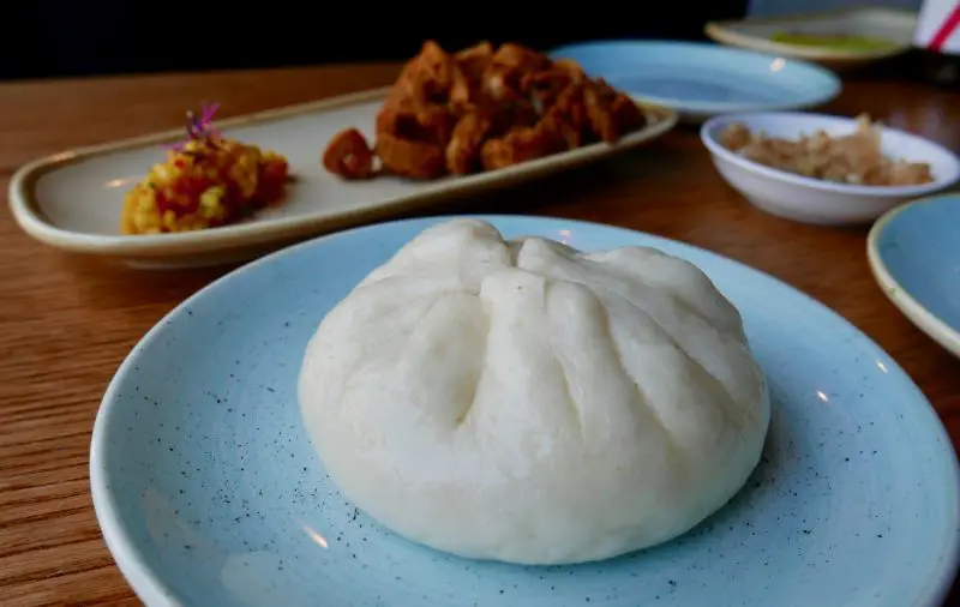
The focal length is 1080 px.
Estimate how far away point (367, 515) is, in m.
0.27
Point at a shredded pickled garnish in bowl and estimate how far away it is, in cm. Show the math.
Location: (828, 155)
Endpoints: (720, 140), (929, 169)
Apparent span = sqrt((929 - 720)^2 + (169 - 140)^2) = 211 px
Physical span: about 8.6 cm
Depth = focal length * physical span / apparent span = 1080 * 8.6 / 211 = 44.0 cm
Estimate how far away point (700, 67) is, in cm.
61.9
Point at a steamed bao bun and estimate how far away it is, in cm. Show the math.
Location: (533, 396)
Endpoints: (303, 382), (767, 410)
Apparent span = sqrt((767 - 303)^2 + (410 - 382)^2) = 465 px
Physical span: about 11.5 cm
Depth = focal length * physical span / apparent span = 1080 * 11.5 / 465 = 26.7 cm
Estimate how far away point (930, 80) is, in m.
0.65
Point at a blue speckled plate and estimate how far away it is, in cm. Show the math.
Location: (705, 77)
Endpoints: (551, 55), (839, 91)
Apparent span = sqrt((839 - 551)^2 + (91 - 55)^2) = 290 px
Physical span: about 16.1 cm
Depth = focal length * physical span / apparent span = 1080 * 16.1 / 290 = 60.0 cm
